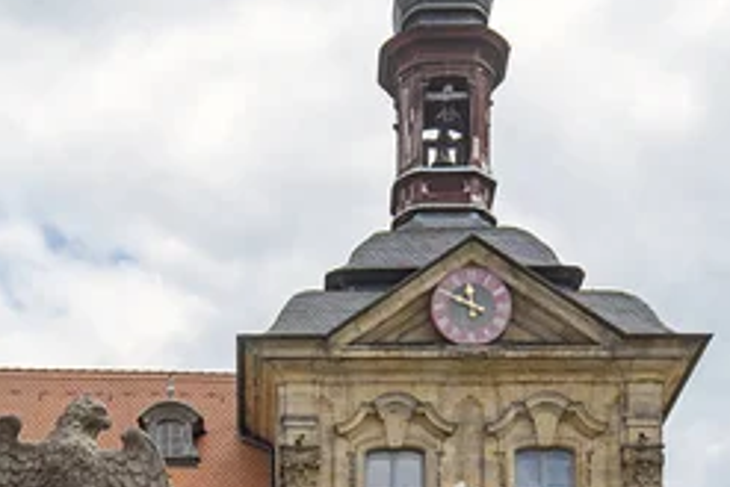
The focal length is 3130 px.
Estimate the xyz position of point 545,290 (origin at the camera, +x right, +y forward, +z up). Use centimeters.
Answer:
(280, 4854, -73)

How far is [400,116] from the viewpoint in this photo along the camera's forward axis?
2121 inches

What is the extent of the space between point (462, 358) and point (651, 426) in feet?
10.2

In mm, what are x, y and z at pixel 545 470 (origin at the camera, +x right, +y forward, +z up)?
(2808, 48594, -3543)

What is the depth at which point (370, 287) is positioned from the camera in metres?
50.6

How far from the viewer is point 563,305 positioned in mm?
48435

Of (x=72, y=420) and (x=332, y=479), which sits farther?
(x=332, y=479)

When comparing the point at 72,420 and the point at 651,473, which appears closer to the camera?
the point at 72,420

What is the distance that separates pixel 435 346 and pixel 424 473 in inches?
78.7

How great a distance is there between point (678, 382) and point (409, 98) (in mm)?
7593

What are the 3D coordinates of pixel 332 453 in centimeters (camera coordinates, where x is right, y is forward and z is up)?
(-51, 4848, -326)

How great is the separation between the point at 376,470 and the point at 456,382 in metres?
1.86

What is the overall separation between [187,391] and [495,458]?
8993 mm

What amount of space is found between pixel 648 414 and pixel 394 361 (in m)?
4.03

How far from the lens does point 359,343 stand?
159ft

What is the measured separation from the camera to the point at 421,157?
174 ft

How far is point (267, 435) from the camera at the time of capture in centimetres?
5392

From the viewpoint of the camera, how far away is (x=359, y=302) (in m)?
49.7

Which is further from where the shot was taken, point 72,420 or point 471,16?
point 471,16

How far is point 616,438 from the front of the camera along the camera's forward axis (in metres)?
48.5

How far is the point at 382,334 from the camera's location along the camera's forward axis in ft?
159
